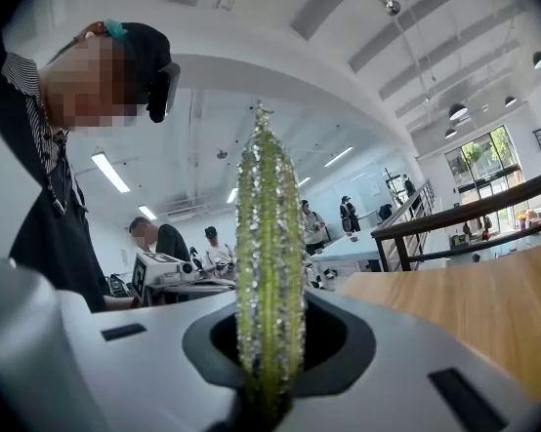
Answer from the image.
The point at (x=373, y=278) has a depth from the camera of 34.1 in.
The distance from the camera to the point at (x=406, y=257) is 29.9 in.
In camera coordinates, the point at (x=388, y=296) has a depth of 24.0 in.
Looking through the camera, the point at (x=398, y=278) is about 27.5 in away.
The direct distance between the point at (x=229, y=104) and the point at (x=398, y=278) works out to 139.5 in.
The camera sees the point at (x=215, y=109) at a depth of 96.5 in.
